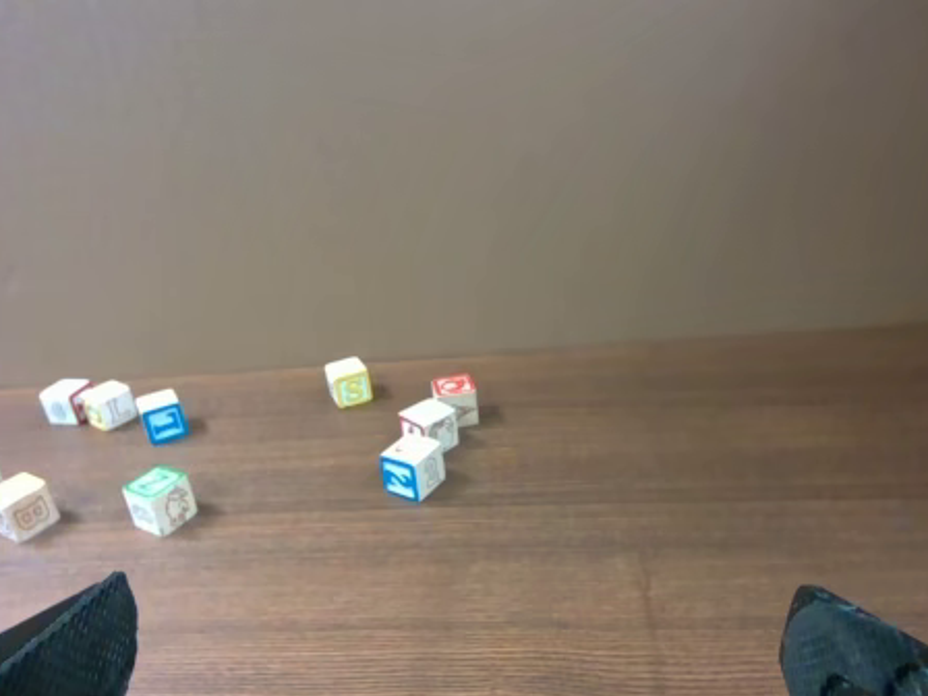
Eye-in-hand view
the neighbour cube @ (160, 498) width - 40 mm.
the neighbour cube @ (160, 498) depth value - 422 mm.
